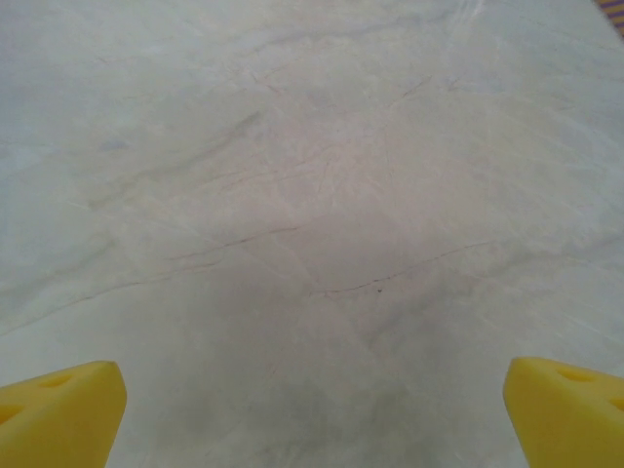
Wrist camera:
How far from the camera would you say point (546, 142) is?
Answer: ~208 mm
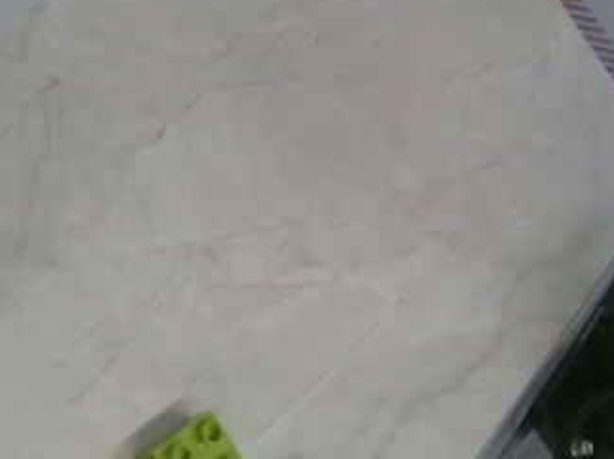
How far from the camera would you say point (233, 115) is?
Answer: ~398 mm
